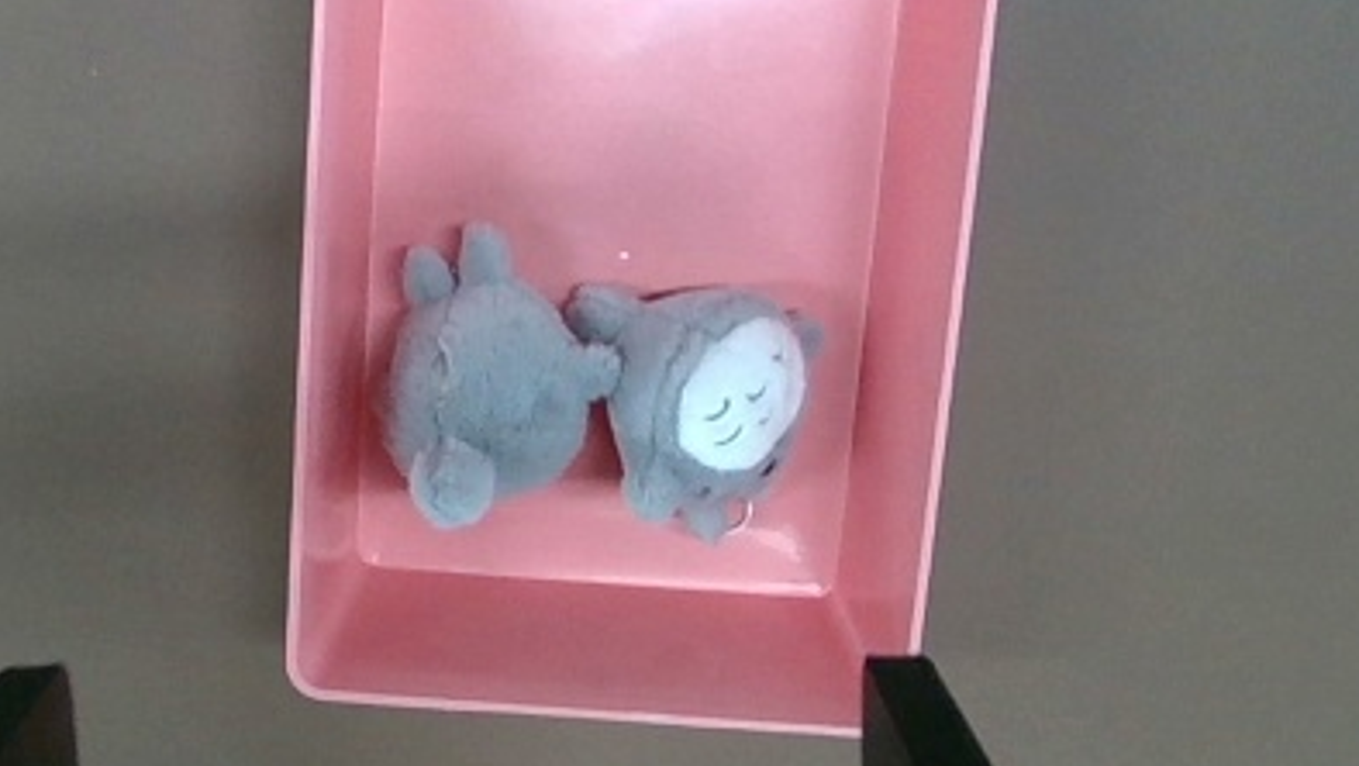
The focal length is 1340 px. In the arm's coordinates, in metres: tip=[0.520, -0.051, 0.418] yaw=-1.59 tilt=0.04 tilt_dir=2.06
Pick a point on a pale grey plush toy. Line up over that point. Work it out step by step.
Pale grey plush toy: at (491, 381)
Spot straight below the gripper: (555, 201)
Offset right in the image ≈ -0.025 m
Offset up in the image ≈ -0.061 m
Image right, in the arm's axes = (cos(yaw), sin(yaw)) = (cos(-1.59), sin(-1.59)) = (-0.019, -1.000)
Image up, in the arm's axes = (-sin(yaw), cos(yaw)) = (1.000, -0.019)
Move = offset right × image right + offset up × image up = -0.025 × (-0.019, -1.000) + (-0.061) × (1.000, -0.019) = (-0.061, 0.026) m
Target = tip + move = (0.520, -0.051) + (-0.061, 0.026) = (0.459, -0.025) m
Distance to move = √((-0.061)² + 0.026²) = 0.066 m
Lined up already (within 0.02 m)? 0.066 ≥ 0.02, so no
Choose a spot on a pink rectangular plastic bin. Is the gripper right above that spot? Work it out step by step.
Pink rectangular plastic bin: at (691, 77)
Spot straight below the gripper: (555, 201)
Offset right in the image ≈ 0.059 m
Offset up in the image ≈ 0.053 m
Image right, in the arm's axes = (cos(yaw), sin(yaw)) = (cos(-1.59), sin(-1.59)) = (-0.019, -1.000)
Image up, in the arm's axes = (-sin(yaw), cos(yaw)) = (1.000, -0.019)
Move = offset right × image right + offset up × image up = 0.059 × (-0.019, -1.000) + 0.053 × (1.000, -0.019) = (0.052, -0.060) m
Target = tip + move = (0.520, -0.051) + (0.052, -0.060) = (0.572, -0.111) m
Distance to move = √(0.052² + (-0.060)²) = 0.079 m
Lined up (within 0.02 m)? 0.079 ≥ 0.02, so no
